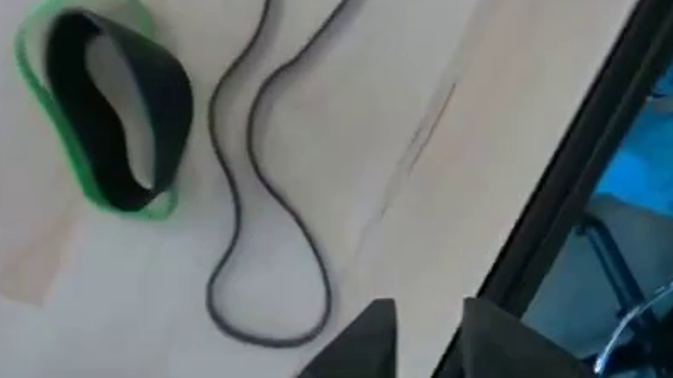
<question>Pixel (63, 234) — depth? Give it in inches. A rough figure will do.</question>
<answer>approx. 7 inches</answer>
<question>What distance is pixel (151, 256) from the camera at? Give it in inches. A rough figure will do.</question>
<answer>approx. 7 inches</answer>
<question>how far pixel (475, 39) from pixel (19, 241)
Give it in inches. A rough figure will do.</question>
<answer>approx. 6 inches</answer>
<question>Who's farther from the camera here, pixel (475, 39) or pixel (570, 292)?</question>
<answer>pixel (570, 292)</answer>
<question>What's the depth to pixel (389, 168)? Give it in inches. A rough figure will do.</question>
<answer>approx. 8 inches</answer>
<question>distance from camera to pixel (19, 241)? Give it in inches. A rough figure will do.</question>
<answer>approx. 7 inches</answer>
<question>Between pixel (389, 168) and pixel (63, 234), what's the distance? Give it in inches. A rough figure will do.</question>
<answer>approx. 4 inches</answer>
